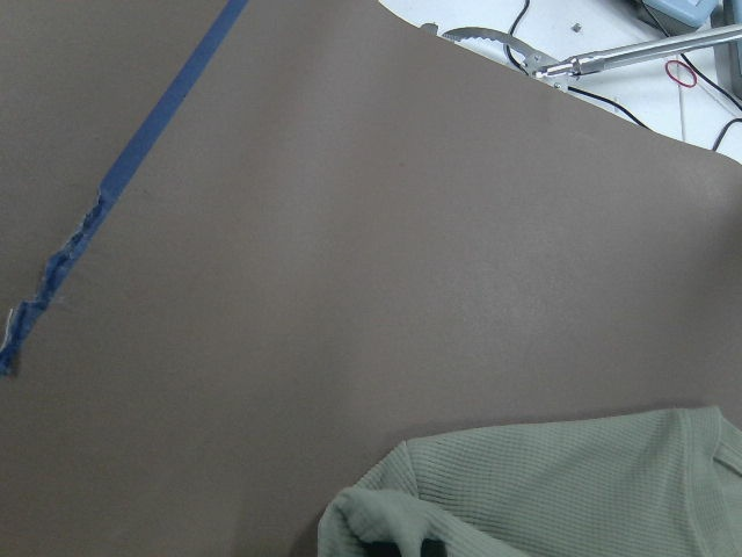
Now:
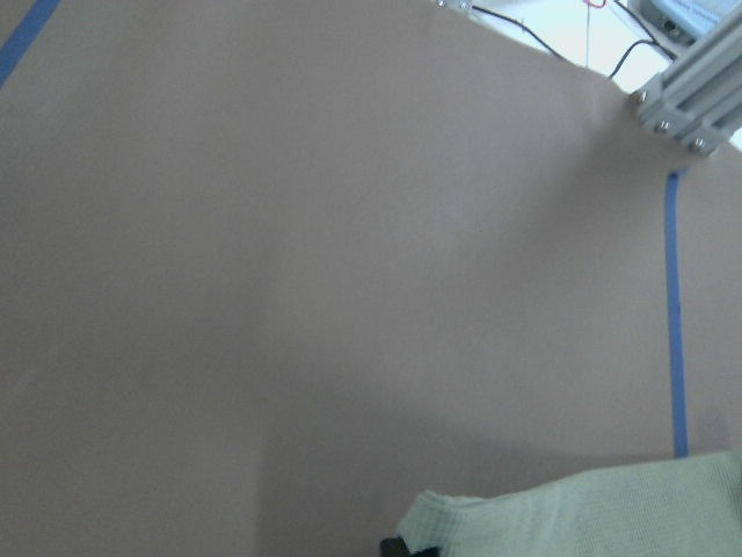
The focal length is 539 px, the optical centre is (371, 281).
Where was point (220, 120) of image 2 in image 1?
[346, 204]
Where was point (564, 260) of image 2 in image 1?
[710, 359]
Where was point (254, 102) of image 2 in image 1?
[379, 186]
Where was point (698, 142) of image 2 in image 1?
out of view
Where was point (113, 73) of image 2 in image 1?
[242, 158]
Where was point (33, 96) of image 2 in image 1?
[165, 181]
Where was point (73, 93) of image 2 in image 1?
[204, 177]
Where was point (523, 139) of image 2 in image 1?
[652, 224]
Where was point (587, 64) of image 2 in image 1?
[683, 142]
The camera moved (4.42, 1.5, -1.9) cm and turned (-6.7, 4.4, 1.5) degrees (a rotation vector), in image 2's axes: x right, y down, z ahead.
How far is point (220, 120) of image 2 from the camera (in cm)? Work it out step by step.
Match in image 1: (346, 204)
Lens distortion: small
Without the rotation = (346, 204) rotated by (6.7, -4.4, -1.5) degrees = (300, 139)
Disparity in x = 300 − 220 = 80 px
Pixels from centre = 300 − 371 = -71 px
Depth = (focal length × move right − pixels from centre × move ahead) / disparity = (539 × 4.42 − (-71) × (-1.9)) / 80 = (2382.38 − 134.9) / 80 = 2247.48 / 80 = 28.1 cm
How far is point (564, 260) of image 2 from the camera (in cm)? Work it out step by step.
Match in image 1: (710, 359)
Lens distortion: small
Without the rotation = (710, 359) rotated by (6.7, -4.4, -1.5) degrees = (653, 286)
Disparity in x = 653 − 564 = 89 px
Pixels from centre = 653 − 371 = 282 px
Depth = (focal length × move right − pixels from centre × move ahead) / disparity = (539 × 4.42 − 282 × (-1.9)) / 89 = (2382.38 − (-535.8)) / 89 = 2918.18 / 89 = 32.8 cm
